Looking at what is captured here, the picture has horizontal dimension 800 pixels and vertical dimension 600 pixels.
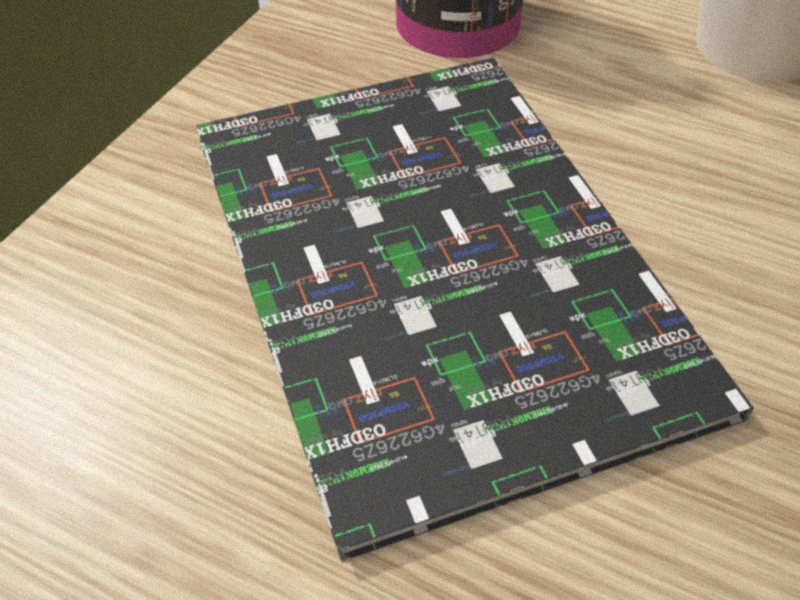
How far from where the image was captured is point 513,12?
17.12 inches

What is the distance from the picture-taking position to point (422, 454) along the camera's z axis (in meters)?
0.284

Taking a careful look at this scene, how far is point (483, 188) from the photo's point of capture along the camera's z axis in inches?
14.38

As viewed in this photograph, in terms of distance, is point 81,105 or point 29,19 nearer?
point 29,19

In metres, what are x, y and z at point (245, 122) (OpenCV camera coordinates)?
(-0.070, -0.080, 0.395)

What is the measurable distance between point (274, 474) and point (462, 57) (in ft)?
0.805

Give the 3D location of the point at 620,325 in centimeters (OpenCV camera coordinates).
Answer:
(8.0, 0.9, 31.8)

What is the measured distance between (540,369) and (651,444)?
0.044m

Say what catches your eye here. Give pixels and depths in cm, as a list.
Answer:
- book (451, 303): 32.5 cm

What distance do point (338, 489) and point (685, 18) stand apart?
0.327 m

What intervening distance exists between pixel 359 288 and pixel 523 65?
17.3 centimetres

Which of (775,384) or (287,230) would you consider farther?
(287,230)

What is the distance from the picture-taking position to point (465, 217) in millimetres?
354

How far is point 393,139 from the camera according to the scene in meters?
0.386

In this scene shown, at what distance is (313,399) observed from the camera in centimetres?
29.8

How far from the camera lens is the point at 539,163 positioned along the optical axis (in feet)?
1.231

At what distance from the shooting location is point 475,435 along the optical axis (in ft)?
0.947
